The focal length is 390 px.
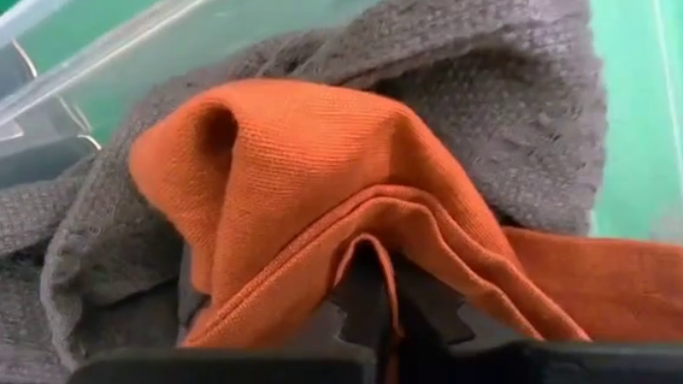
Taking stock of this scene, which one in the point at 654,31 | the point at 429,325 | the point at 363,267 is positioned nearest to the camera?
the point at 429,325

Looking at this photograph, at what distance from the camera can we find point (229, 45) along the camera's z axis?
21.1cm

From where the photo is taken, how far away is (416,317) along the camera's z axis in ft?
0.234

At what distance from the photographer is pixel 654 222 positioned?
0.725ft

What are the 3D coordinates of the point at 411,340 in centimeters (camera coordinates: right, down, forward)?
(1.3, 2.8, 7.4)

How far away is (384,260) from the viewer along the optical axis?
0.089 m

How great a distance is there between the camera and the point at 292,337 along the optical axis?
2.38 inches

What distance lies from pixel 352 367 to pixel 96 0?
0.256 metres

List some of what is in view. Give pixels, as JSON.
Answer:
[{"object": "rust orange towel", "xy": [305, 172]}, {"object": "dark grey towel", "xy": [499, 78]}]

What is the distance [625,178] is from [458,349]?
8.41 inches

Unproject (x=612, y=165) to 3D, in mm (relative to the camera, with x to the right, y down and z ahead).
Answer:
(148, -14, 210)

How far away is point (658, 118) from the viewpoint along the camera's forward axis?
0.199 m

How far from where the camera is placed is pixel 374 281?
0.083 m

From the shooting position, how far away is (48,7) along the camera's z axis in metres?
0.221

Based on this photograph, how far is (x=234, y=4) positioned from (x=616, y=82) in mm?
199

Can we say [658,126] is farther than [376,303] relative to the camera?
Yes

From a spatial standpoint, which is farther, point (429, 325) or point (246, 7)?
point (246, 7)

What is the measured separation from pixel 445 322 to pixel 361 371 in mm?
35
